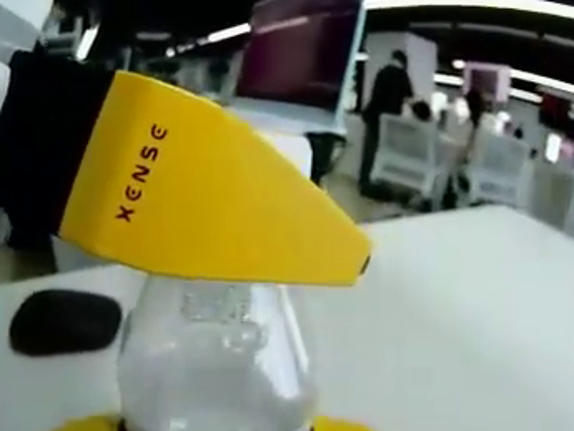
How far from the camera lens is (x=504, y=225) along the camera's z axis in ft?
2.340

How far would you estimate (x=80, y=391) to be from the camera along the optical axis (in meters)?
0.185

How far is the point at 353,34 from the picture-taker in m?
0.415

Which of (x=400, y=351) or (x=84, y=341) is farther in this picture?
(x=400, y=351)

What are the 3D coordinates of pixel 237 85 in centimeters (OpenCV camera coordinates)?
(-9.3, -27.3, 69.9)

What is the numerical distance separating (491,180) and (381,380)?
2.641 metres

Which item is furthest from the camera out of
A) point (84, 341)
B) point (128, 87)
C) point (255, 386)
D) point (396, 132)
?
point (396, 132)

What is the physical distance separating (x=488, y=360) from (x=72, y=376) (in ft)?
1.158

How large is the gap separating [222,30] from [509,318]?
15.496 feet

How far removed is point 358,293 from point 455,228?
364mm

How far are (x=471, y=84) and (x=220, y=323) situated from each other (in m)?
3.600

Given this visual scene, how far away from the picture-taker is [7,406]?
15.2 cm

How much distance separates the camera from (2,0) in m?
0.070

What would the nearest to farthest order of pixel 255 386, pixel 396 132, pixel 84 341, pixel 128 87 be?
pixel 128 87
pixel 255 386
pixel 84 341
pixel 396 132

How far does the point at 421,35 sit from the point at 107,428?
17.580 feet

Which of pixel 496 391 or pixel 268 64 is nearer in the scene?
pixel 496 391

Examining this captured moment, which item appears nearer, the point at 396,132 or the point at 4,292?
the point at 4,292

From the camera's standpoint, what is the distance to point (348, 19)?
422 millimetres

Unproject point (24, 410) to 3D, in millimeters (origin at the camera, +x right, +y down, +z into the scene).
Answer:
(-165, 124, 154)

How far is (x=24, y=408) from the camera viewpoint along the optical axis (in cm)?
15.6

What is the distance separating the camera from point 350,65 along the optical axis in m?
0.422

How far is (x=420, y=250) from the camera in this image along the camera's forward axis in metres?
0.496

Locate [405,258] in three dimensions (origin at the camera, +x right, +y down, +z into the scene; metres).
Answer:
(0.163, 0.054, 0.462)
